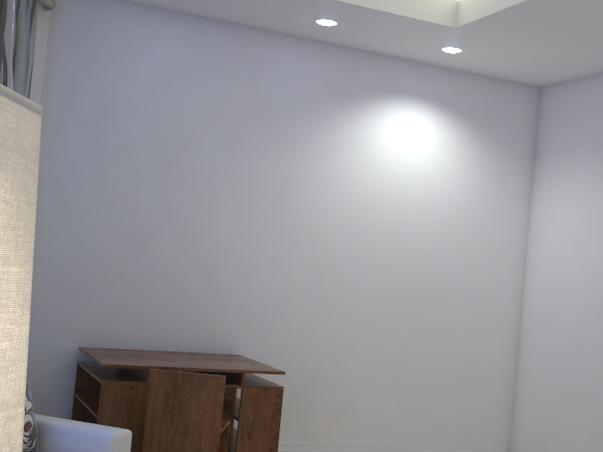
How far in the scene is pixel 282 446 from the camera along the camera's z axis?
5431 millimetres

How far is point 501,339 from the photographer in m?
6.02

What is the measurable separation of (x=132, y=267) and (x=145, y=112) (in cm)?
86

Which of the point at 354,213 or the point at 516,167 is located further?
the point at 516,167

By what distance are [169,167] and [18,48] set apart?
1.04 metres

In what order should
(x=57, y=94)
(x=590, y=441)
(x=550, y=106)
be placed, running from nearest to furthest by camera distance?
(x=57, y=94) → (x=590, y=441) → (x=550, y=106)

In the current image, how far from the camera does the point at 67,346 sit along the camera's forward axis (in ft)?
16.4

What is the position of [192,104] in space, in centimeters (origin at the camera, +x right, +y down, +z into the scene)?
(-61, -69, 526)

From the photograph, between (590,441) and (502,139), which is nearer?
(590,441)

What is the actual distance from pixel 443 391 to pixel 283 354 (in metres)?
1.13

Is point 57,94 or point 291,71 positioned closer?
point 57,94

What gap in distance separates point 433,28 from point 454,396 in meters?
2.37

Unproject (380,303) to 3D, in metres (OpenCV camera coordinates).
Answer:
(0.49, 0.48, 5.69)

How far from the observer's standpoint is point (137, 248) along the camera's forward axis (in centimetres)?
513

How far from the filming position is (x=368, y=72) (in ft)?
18.6

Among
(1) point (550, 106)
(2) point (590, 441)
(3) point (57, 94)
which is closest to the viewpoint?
(3) point (57, 94)

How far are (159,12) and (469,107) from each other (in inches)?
81.6

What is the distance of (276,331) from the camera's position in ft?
17.8

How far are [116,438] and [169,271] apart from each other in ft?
6.01

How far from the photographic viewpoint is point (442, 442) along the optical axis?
5.84m

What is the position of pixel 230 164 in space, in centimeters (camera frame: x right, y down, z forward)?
(-40, -36, 534)

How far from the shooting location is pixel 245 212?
536 cm

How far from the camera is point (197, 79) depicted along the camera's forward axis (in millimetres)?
5269
